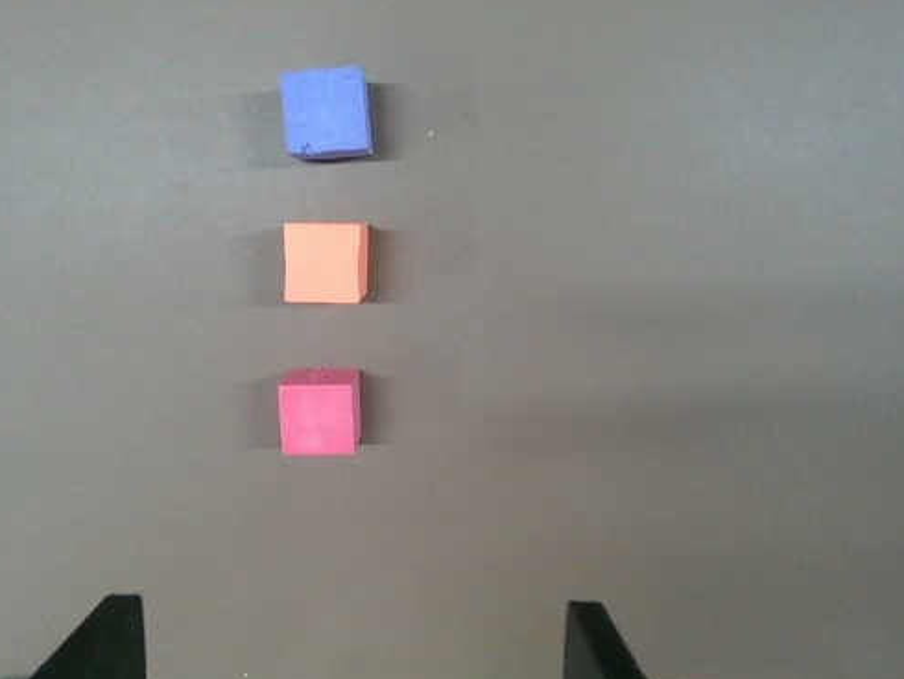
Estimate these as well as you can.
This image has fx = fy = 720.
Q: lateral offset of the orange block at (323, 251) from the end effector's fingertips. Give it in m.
left by 0.049 m

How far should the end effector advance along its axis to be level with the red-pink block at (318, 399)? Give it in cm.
roughly 41.2 cm

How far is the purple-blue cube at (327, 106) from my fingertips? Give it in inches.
roughly 17.7 in

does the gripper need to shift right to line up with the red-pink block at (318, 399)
no

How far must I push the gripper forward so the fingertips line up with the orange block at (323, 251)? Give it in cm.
roughly 39.2 cm

